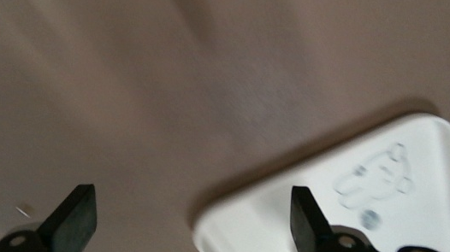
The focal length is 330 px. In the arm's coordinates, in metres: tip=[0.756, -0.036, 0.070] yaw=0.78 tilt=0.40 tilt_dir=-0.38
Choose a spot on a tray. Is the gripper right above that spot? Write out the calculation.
Tray: pixel (365, 205)
Going straight down, the gripper lands at: (180, 125)
Offset right in the picture ≈ 0.157 m
Offset up in the picture ≈ -0.103 m
Picture right, in the arm's axes = (cos(yaw), sin(yaw)) = (cos(0.78), sin(0.78)) = (0.711, 0.703)
Picture up, in the arm's axes = (-sin(yaw), cos(yaw)) = (-0.703, 0.711)
Move = offset right × picture right + offset up × picture up = 0.157 × (0.711, 0.703) + (-0.103) × (-0.703, 0.711) = (0.184, 0.037) m
Target = tip + move = (0.756, -0.036) + (0.184, 0.037) = (0.940, 0.001) m
Length of the move = √(0.184² + 0.037²) = 0.188 m
Lined up (within 0.02 m)? 0.188 ≥ 0.02, so no
